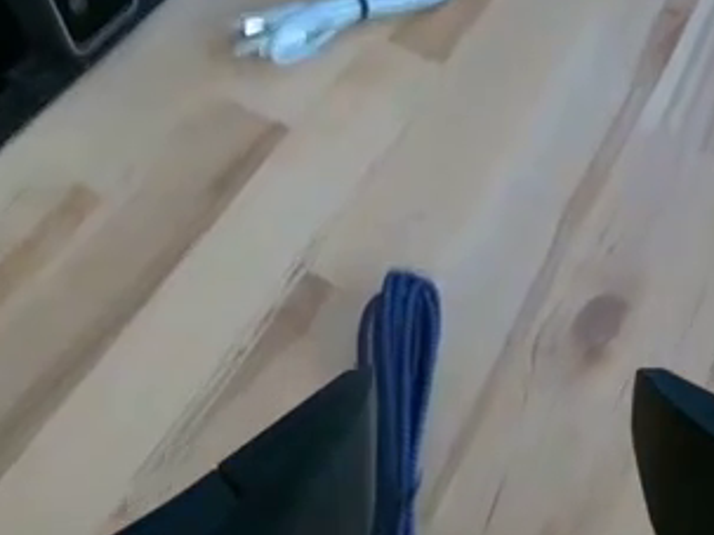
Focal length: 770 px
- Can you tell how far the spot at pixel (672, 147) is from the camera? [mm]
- Depth: 337 millimeters.
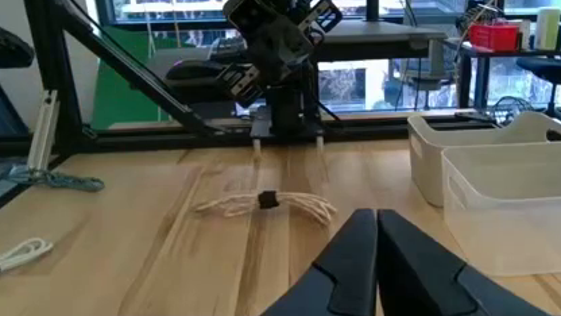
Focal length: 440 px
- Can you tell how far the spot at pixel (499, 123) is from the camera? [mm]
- Depth: 742 millimeters.
